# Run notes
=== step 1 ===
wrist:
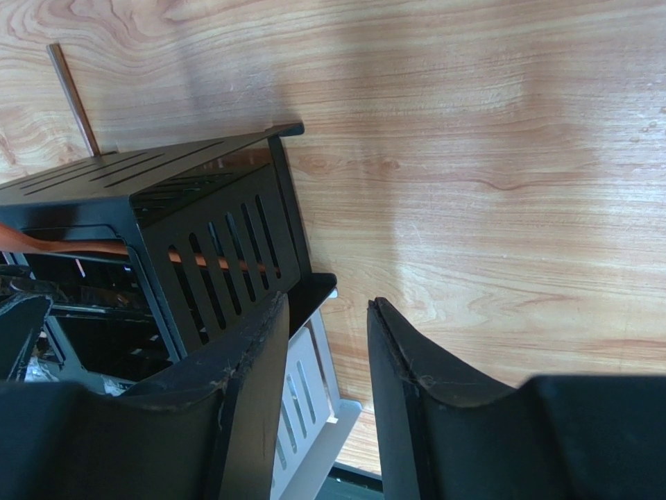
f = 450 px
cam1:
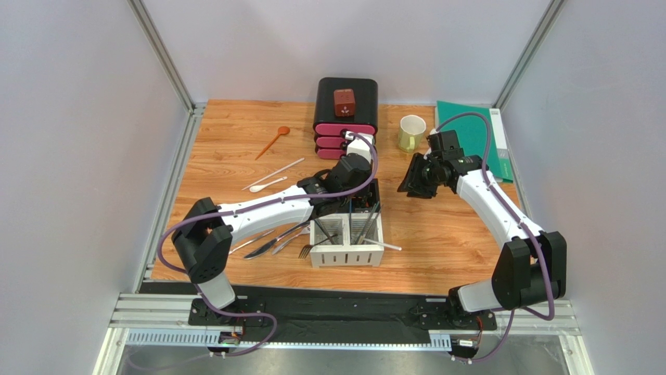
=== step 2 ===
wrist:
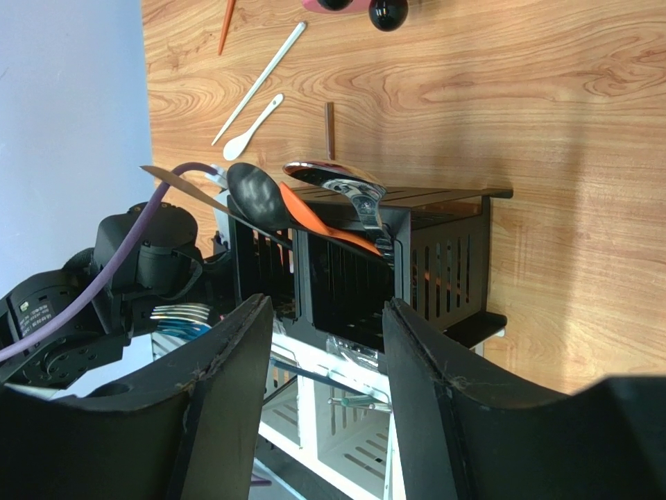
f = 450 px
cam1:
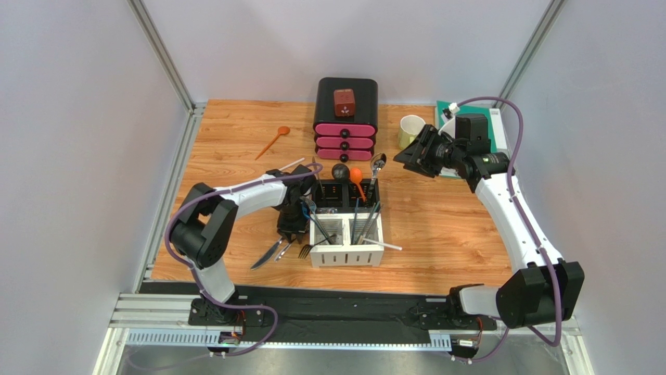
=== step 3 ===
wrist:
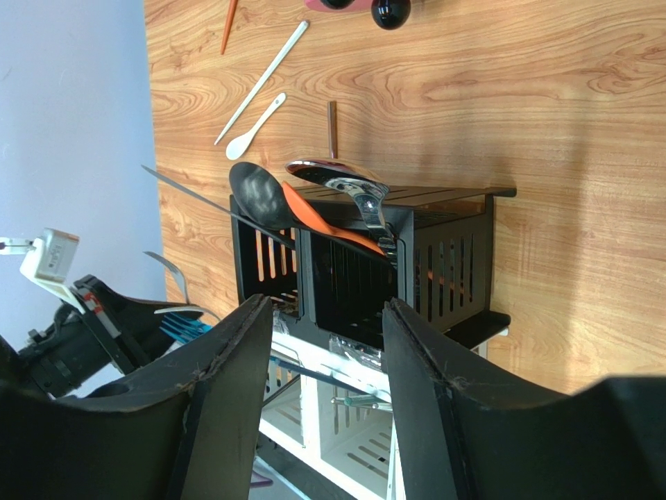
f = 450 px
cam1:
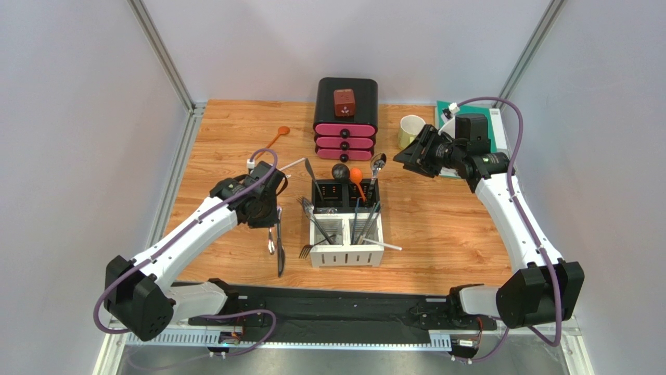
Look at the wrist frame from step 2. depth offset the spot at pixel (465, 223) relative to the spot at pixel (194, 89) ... -325 mm.
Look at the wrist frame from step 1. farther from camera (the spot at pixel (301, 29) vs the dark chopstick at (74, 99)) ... The dark chopstick at (74, 99).
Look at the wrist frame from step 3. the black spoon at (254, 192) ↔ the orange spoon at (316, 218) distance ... 57 mm.
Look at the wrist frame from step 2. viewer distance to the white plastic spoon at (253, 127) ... 546 mm.
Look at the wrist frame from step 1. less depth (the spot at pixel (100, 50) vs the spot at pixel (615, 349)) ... The spot at pixel (615, 349).
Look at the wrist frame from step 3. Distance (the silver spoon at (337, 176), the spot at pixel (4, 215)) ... 726 mm.
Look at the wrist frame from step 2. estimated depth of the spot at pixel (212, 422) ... 79 mm.
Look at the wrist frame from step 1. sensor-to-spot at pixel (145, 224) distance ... 172 mm.
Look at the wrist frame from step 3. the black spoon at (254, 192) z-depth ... 295 mm.
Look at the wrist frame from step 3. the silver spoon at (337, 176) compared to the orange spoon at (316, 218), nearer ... The silver spoon.
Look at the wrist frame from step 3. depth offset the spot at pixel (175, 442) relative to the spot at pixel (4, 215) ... -638 mm.
